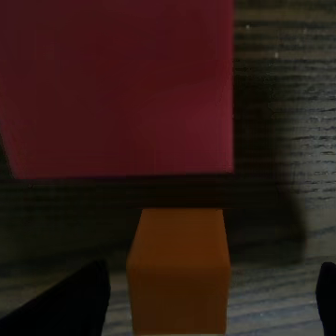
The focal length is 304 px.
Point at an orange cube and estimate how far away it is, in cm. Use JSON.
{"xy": [178, 280], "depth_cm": 7.2}
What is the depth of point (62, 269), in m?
0.104
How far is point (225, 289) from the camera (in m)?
0.074
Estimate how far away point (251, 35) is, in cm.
7.7
